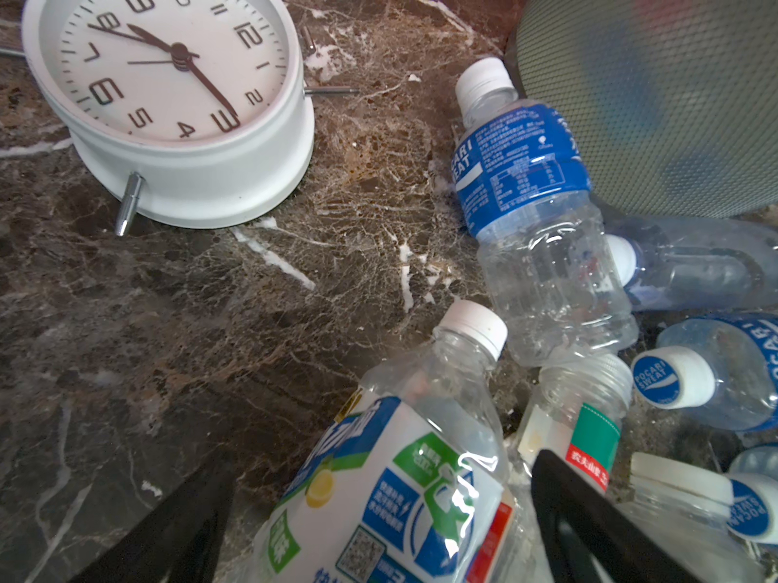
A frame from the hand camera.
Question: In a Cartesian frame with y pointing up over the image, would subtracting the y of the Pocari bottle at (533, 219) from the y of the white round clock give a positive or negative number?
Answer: positive

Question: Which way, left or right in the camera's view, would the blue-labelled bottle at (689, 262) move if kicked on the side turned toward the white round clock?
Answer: right

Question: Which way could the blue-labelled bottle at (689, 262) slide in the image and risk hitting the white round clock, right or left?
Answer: left

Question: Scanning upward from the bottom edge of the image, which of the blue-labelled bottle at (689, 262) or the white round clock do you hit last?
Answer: the white round clock

